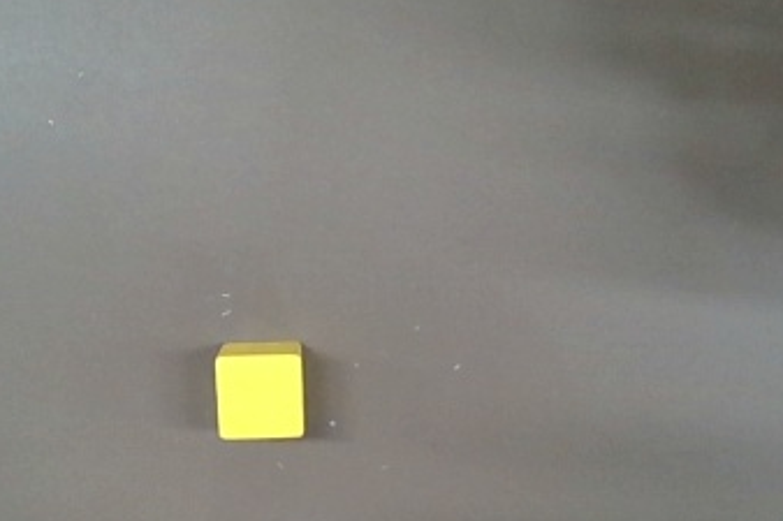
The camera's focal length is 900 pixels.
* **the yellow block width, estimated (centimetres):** 4.8
